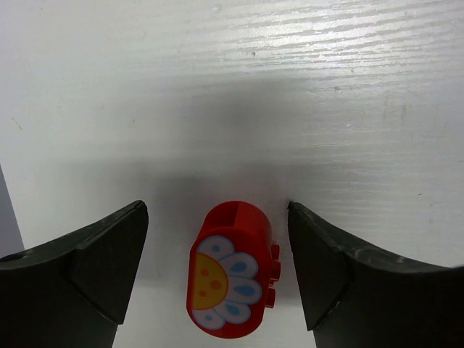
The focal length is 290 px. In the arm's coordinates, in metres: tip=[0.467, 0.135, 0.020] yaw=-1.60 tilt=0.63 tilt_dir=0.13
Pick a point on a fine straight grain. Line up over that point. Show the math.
Fine straight grain: pixel (290, 72)
Going straight down, the gripper lands at: (216, 208)
Offset right in the image ≈ 0.035 m
Offset up in the image ≈ 0.067 m
Image right, in the arm's axes = (cos(yaw), sin(yaw)) = (cos(-1.60), sin(-1.60)) = (-0.029, -1.000)
Image up, in the arm's axes = (-sin(yaw), cos(yaw)) = (1.000, -0.029)
Move = offset right · image right + offset up · image up = 0.035 · (-0.029, -1.000) + 0.067 · (1.000, -0.029) = (0.066, -0.037) m
New position = tip + move = (0.467, 0.135) + (0.066, -0.037) = (0.533, 0.098) m
Length of the move = √(0.066² + (-0.037)²) = 0.076 m
Already lined up (within 0.02 m)? 0.076 ≥ 0.02, so no
